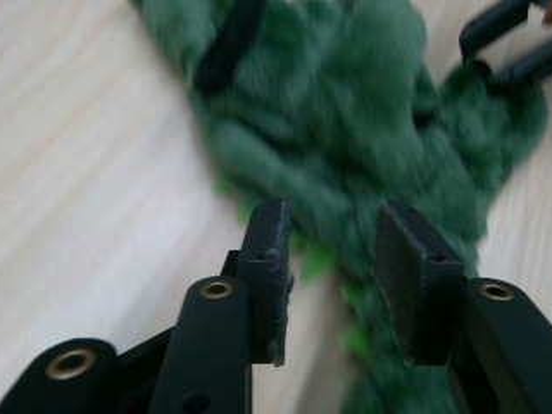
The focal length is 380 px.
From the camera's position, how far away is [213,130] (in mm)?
185

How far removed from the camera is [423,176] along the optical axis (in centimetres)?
18.0

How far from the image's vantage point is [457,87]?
222 mm

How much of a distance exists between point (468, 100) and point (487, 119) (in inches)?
0.61

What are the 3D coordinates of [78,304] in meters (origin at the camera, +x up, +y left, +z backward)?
(-0.041, 0.083, -0.162)

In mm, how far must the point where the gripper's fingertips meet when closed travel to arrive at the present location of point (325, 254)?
72

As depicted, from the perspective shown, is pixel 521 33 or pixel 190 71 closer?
pixel 190 71

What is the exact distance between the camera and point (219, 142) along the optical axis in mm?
181

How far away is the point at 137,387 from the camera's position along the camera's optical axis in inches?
2.52

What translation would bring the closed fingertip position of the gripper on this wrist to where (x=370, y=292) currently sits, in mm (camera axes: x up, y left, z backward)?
(-31, -26, -54)

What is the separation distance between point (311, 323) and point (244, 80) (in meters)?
0.117

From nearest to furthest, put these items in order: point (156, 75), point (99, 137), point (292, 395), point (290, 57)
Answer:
point (292, 395) → point (290, 57) → point (99, 137) → point (156, 75)

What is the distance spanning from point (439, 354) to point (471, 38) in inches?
7.78

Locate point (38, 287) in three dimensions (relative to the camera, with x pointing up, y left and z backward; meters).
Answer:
(-0.034, 0.100, -0.164)

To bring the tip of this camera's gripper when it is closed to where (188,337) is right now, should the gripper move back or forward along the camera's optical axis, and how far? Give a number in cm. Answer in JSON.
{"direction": "back", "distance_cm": 5.2}

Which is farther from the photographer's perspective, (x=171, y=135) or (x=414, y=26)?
(x=171, y=135)

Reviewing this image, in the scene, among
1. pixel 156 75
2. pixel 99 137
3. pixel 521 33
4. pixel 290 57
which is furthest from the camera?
pixel 521 33

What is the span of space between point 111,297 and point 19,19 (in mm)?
177

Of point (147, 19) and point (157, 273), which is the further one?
point (147, 19)

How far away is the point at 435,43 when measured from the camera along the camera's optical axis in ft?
0.868

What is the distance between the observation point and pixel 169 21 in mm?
201

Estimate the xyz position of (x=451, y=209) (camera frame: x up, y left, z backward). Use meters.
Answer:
(-0.001, -0.086, -0.179)

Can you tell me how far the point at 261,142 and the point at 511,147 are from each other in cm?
14.5

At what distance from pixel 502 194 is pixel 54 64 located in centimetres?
26.7

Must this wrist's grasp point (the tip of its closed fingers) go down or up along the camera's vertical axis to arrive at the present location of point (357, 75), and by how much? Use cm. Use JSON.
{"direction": "up", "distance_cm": 6.8}

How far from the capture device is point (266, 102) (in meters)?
0.180

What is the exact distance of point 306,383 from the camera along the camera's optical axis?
0.522 feet
